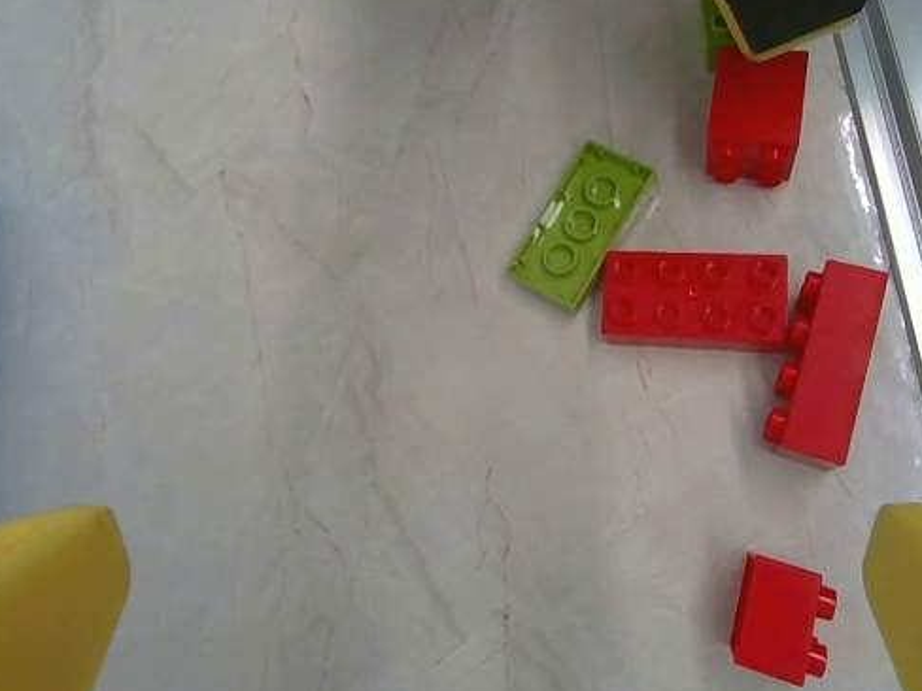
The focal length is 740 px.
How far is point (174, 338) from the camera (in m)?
0.335
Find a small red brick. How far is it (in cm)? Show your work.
Location: (781, 618)
Opposite edges: (774, 676), (794, 565)
Size in the image = √((794 − 774)² + (676 − 565)²) = 113 px
Physical size ≈ 3.1 cm
Depth = focal length × physical size ÷ size in the image = 740 × 3.1 ÷ 113 = 20.3 cm
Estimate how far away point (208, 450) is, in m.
0.313
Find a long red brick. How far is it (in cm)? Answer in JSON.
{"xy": [694, 299], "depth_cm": 26.2}
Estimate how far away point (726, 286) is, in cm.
26.0
